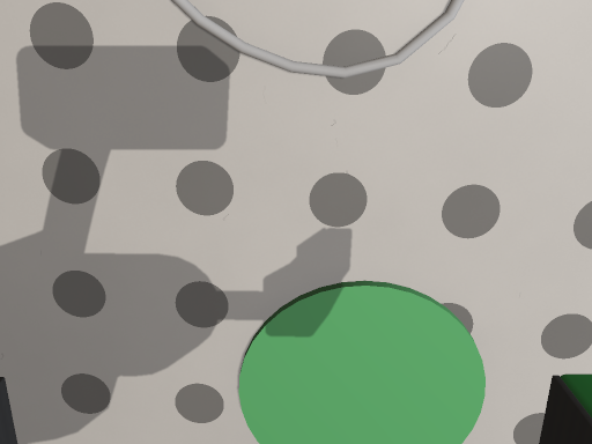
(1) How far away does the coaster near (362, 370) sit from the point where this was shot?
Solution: 226 mm.
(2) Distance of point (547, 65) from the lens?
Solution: 185 mm.
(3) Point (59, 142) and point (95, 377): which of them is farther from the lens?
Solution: Point (95, 377).
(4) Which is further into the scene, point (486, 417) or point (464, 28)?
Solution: Point (486, 417).
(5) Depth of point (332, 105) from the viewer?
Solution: 191 mm.
